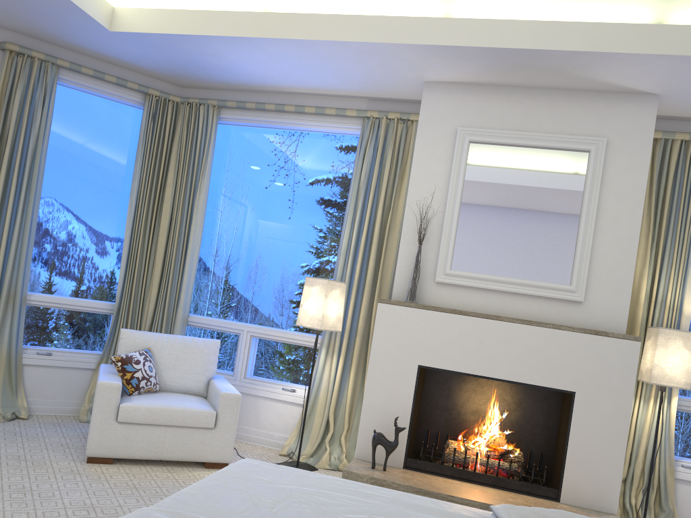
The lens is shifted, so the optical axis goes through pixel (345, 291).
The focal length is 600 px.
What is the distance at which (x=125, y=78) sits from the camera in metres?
4.29

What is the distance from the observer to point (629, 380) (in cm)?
322

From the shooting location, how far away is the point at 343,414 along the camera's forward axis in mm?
3998

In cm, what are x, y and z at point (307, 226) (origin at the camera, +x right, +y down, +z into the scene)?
(-27, -46, 429)

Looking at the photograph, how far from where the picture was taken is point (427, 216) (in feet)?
11.9

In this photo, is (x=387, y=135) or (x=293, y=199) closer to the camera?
(x=387, y=135)

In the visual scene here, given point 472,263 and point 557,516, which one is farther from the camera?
point 472,263

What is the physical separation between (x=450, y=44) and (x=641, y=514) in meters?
2.87

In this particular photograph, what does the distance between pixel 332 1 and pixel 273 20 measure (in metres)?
0.35

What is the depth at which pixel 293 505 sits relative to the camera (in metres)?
1.57

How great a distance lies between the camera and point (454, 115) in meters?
3.63

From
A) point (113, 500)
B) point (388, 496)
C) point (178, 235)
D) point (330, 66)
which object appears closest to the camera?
point (388, 496)

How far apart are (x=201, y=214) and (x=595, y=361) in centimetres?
282

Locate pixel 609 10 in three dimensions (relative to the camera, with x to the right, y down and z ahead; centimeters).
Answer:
(135, -143, 304)

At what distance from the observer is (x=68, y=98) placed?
417 centimetres

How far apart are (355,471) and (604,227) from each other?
6.42ft

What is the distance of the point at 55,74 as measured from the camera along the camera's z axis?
401 centimetres

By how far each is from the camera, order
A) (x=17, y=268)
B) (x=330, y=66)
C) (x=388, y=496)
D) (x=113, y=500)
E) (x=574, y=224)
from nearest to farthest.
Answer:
(x=388, y=496), (x=113, y=500), (x=574, y=224), (x=330, y=66), (x=17, y=268)

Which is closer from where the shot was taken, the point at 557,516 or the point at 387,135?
the point at 557,516

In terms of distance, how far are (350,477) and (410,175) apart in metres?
1.81

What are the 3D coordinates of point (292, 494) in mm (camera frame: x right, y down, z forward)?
(-147, 565, 1658)

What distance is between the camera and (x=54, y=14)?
11.6 ft

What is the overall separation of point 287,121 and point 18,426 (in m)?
2.69
